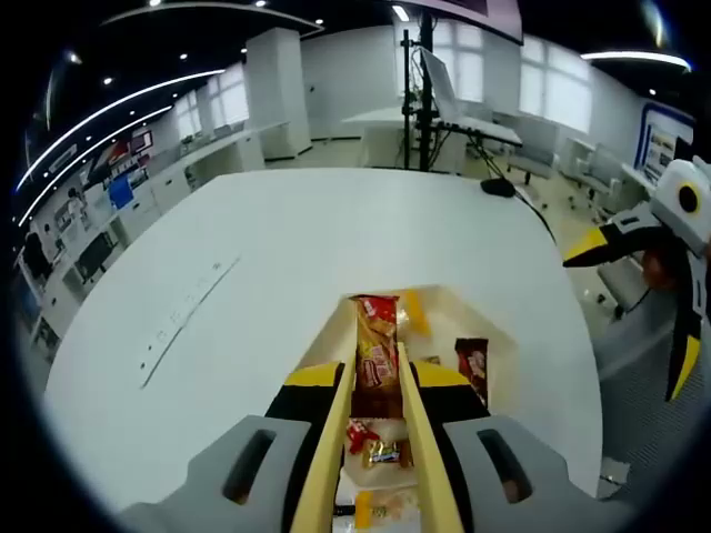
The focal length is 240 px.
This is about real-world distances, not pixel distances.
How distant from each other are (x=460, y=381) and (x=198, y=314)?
36.2 centimetres

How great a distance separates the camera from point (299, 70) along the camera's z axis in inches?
116.78

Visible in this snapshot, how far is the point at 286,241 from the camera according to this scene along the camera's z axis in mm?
404

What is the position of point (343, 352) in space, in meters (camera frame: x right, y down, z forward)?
(-0.031, 0.094, 0.233)

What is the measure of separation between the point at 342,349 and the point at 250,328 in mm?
130

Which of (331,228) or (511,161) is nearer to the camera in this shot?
(331,228)

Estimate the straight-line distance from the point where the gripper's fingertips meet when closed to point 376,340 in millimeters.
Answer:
14

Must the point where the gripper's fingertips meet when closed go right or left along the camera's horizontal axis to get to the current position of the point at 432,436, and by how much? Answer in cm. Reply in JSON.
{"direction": "right", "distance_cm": 2.0}

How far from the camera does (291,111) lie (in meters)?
3.225

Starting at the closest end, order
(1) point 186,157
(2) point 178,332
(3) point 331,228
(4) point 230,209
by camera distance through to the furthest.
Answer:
(2) point 178,332
(3) point 331,228
(4) point 230,209
(1) point 186,157

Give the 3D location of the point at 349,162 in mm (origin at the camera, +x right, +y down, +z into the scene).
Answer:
(-332, -1419, 3093)

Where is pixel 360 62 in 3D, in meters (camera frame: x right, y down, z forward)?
(-0.225, -3.610, 3.075)

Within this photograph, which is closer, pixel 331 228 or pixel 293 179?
pixel 331 228

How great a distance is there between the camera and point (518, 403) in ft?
0.570

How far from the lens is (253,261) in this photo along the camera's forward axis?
369mm

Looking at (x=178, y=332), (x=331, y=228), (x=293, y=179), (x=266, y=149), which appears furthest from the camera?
(x=266, y=149)

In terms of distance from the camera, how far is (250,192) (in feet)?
2.043

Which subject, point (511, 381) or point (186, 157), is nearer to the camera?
point (511, 381)

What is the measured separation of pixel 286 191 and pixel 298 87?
13.187ft

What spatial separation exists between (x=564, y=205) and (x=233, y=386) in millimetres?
3139

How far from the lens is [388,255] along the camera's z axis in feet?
1.178

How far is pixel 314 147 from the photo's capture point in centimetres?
418.9

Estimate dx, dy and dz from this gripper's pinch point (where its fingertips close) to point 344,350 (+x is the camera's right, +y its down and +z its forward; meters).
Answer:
(-0.027, 0.042, 0.111)

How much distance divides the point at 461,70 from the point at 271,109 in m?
3.388

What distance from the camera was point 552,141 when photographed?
1.699 meters

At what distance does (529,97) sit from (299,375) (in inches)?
194.23

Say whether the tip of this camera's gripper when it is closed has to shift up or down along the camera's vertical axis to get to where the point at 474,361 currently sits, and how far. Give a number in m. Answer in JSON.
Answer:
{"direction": "down", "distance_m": 0.046}
